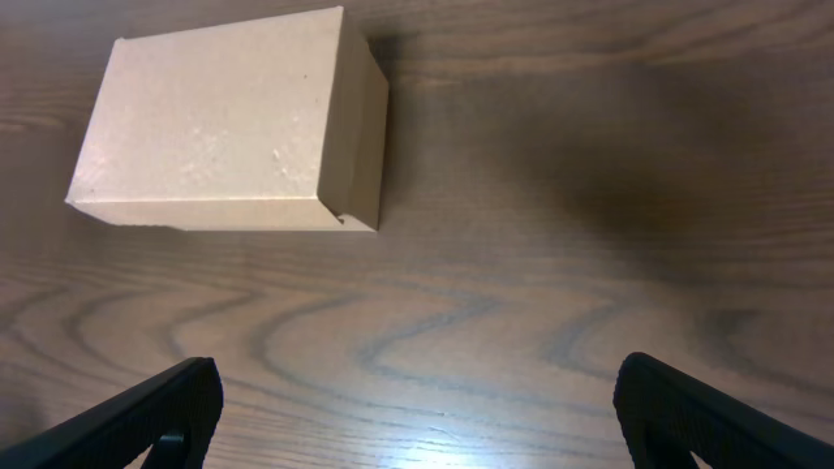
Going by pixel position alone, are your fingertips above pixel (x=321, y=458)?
yes
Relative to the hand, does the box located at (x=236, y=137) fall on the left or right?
left
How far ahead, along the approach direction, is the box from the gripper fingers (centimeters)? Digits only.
19
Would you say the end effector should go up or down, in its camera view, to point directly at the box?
up
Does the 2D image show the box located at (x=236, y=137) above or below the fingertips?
above
